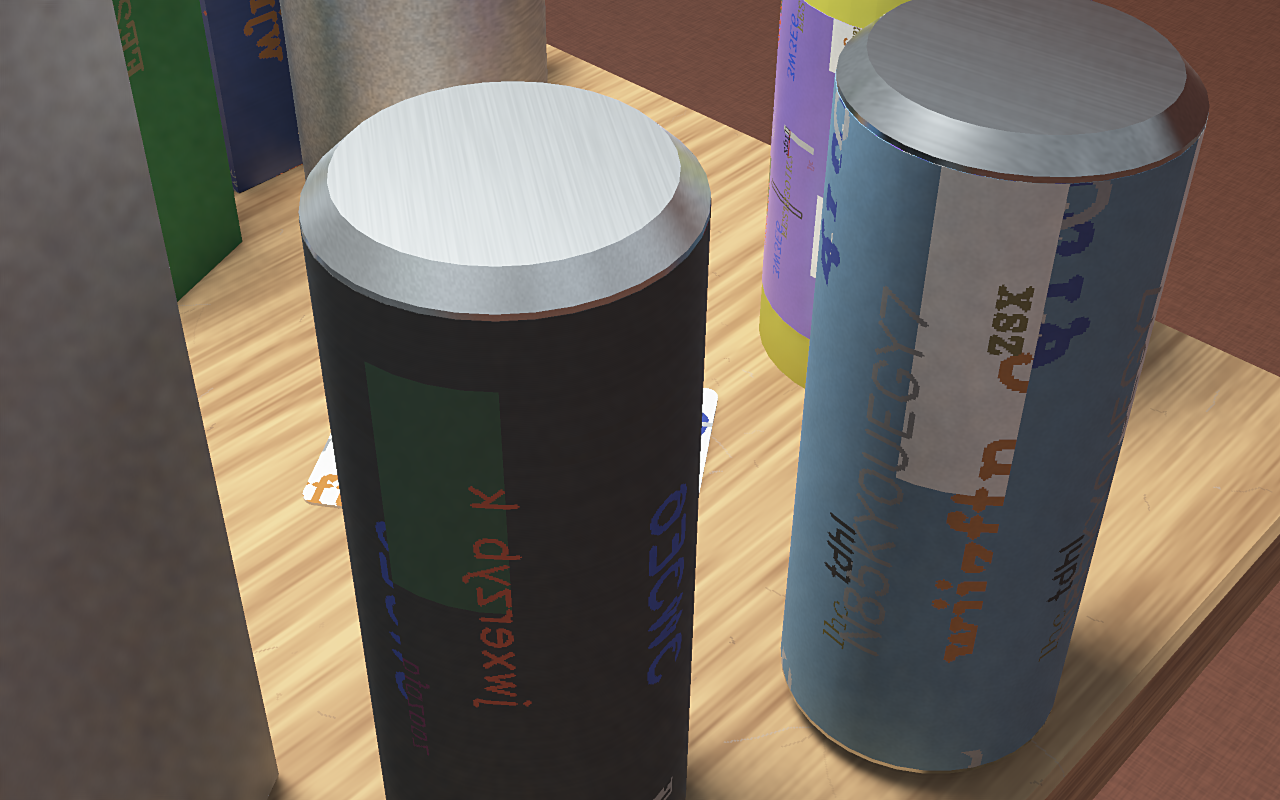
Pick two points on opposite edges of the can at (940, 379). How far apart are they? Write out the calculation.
Real size ≈ 5.1 cm
Edge pixels: (807, 367), (1133, 398)
Size in pixels = √((1133 − 807)² + (398 − 367)²) = 327 px
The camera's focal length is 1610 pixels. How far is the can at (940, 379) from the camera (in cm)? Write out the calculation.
Depth = focal length × real size / size in pixels = 1610 × 5.1 / 327 = 25.1 cm
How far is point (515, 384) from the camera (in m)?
0.194
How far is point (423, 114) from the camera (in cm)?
21.5
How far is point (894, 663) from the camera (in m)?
0.276
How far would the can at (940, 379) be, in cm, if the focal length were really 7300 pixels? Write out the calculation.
Depth = focal length × real size / size in pixels = 7300 × 5.1 / 327 = 113.9 cm
